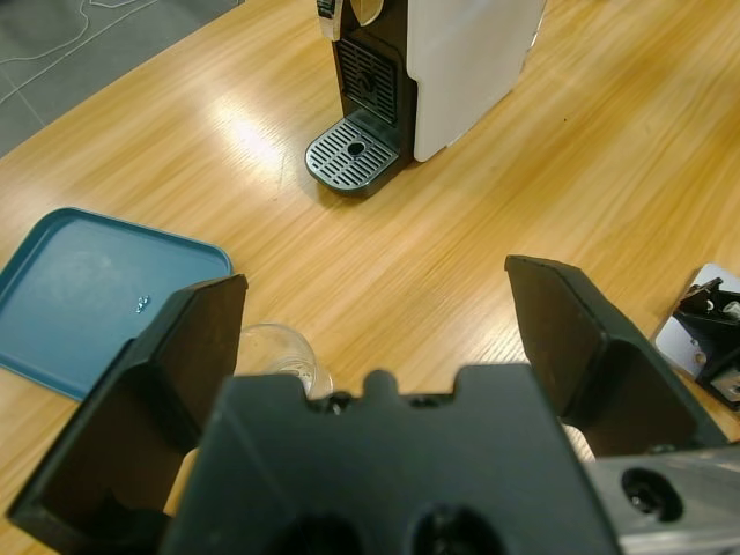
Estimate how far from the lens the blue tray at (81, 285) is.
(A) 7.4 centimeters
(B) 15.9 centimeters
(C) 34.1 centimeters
C
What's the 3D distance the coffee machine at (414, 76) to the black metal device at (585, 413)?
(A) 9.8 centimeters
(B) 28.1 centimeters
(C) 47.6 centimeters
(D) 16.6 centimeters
B
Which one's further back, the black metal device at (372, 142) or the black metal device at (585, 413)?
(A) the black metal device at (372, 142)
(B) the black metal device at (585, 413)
A
